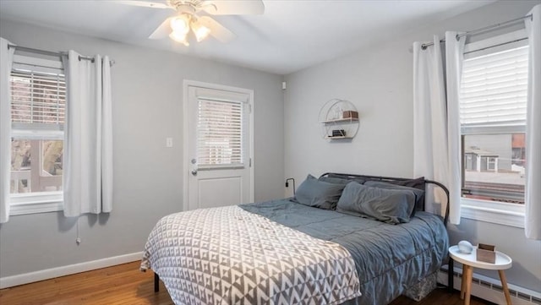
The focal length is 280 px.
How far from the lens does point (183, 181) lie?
11.6ft

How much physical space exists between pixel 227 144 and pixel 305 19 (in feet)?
6.57

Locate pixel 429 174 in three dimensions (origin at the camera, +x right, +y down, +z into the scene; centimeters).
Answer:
(149, 21, 259)

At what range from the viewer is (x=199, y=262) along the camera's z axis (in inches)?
62.0

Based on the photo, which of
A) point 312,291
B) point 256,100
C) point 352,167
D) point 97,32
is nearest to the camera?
point 312,291

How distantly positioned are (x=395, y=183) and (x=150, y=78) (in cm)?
299

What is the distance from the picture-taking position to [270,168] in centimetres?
435

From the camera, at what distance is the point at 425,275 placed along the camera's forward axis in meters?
2.12

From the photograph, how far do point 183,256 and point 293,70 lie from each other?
3237 mm

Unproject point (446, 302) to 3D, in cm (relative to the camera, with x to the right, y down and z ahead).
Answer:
(146, 124, 229)

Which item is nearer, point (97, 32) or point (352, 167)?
point (97, 32)

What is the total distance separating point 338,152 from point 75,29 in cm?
320

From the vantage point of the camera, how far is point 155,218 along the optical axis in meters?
3.34

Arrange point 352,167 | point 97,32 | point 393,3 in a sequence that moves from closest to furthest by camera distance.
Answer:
point 393,3 < point 97,32 < point 352,167

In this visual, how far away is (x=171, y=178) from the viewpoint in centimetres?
345

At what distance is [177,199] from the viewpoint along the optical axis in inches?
138

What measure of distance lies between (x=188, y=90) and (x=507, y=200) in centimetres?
349

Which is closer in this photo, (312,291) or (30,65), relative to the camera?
(312,291)

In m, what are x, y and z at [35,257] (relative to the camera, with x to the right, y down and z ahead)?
(-2.28, 1.02, 2.69)

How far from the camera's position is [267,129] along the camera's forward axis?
4.31 metres

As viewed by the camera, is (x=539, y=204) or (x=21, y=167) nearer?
(x=539, y=204)

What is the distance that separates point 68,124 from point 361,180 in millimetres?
3089

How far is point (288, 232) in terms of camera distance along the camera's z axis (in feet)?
6.39
